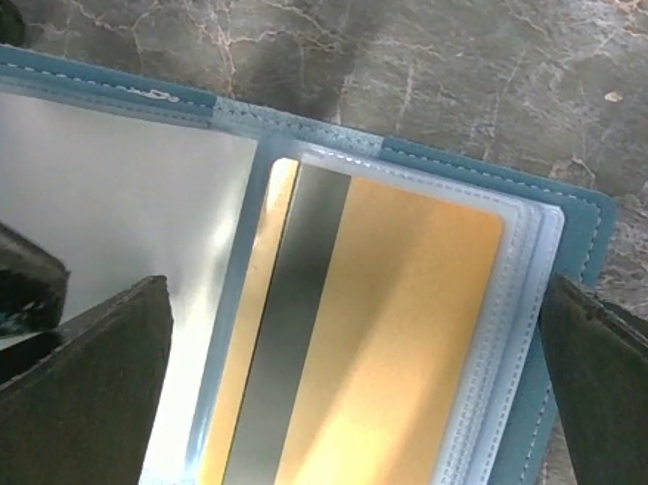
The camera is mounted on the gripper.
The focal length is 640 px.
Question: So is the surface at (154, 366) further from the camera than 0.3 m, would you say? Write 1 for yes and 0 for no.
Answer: 0

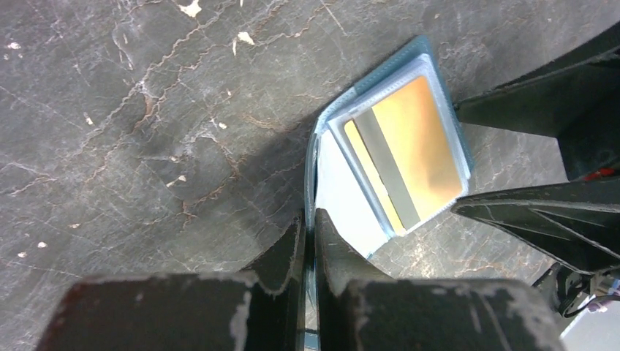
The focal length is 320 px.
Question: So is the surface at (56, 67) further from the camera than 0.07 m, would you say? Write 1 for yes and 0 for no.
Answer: 1

